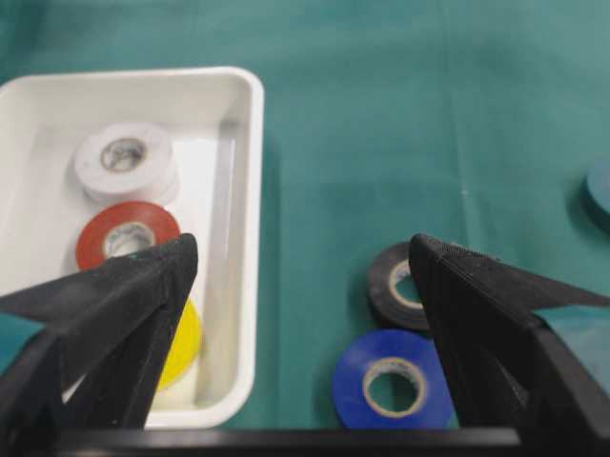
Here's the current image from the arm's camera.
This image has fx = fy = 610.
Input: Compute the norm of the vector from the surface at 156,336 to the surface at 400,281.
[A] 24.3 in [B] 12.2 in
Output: B
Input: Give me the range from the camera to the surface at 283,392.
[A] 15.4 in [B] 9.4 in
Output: A
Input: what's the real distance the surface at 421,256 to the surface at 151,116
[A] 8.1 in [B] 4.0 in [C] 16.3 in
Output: C
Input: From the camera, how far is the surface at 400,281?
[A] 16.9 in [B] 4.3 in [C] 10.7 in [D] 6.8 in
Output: A
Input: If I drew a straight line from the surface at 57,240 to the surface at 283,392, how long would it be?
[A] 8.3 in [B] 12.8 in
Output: A
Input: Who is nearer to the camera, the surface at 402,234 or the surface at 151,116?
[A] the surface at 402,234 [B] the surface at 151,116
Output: A
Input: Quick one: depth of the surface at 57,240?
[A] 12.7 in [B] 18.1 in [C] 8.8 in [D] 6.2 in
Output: B
